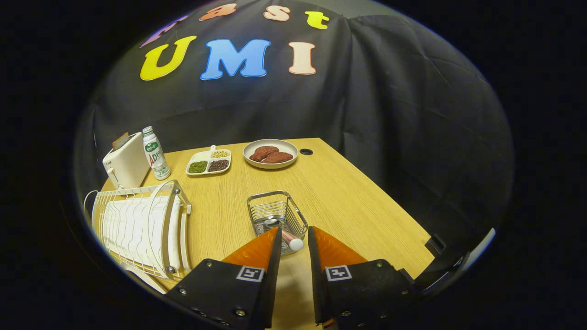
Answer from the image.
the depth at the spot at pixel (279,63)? roughly 59.8 centimeters
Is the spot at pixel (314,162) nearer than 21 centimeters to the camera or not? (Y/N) N
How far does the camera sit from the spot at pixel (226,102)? roughly 61.0 centimeters
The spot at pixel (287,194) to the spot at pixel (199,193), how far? roughly 26.1 centimeters
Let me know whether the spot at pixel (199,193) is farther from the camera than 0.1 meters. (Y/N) Y
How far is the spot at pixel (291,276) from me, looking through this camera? roughly 18.7 centimeters
